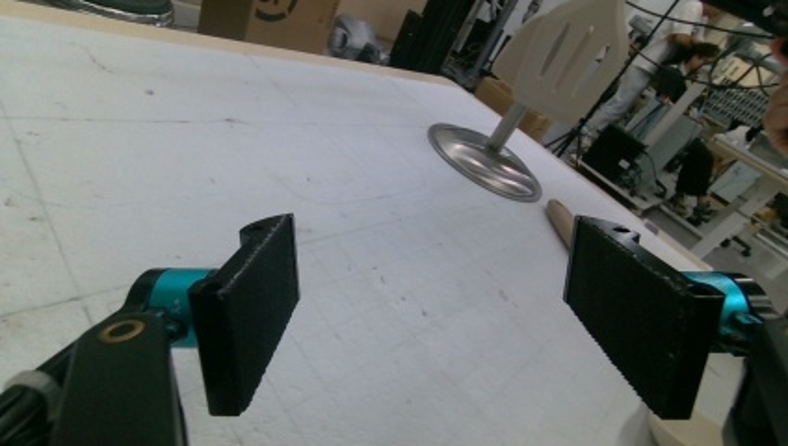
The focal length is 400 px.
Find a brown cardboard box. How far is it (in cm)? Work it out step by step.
Position in the image: (285, 23)
Edge pixels: (199, 26), (331, 26)
Span in pixels = 331 - 199 = 132 px
Real span ≈ 58.4 cm
Depth = focal length × real span / span in pixels = 400 × 58.4 / 132 = 177.0 cm
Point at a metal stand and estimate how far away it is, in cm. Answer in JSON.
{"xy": [476, 155], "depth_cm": 44.1}
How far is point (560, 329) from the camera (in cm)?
27.4
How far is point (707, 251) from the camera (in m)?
2.65
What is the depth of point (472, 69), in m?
3.60
